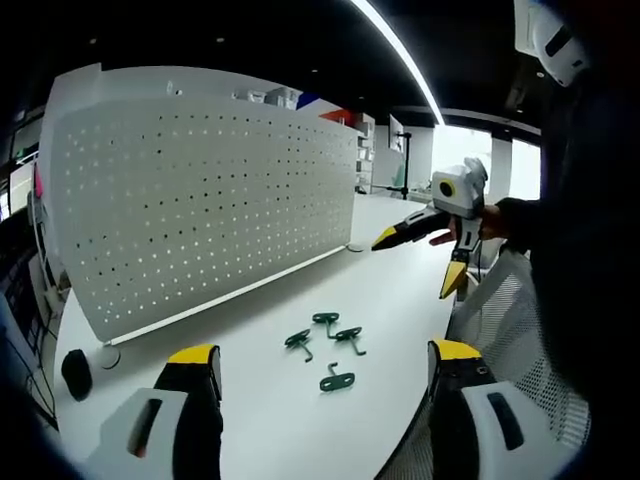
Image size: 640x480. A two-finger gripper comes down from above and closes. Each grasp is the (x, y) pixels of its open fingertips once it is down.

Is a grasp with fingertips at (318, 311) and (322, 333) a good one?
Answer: Yes

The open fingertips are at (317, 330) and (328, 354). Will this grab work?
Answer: No

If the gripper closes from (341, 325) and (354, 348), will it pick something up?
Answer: Yes

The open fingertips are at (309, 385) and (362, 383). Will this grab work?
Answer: Yes

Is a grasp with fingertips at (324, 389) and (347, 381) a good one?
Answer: No

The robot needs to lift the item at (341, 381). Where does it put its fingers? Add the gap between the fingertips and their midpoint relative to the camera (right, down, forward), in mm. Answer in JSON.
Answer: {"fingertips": [[332, 375], [340, 395]], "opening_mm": 33, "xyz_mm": [17, 170, 218]}

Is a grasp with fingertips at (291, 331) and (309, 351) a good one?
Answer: Yes

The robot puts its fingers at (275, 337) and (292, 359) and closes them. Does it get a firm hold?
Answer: No

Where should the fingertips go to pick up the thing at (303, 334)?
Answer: [[280, 347], [311, 332]]

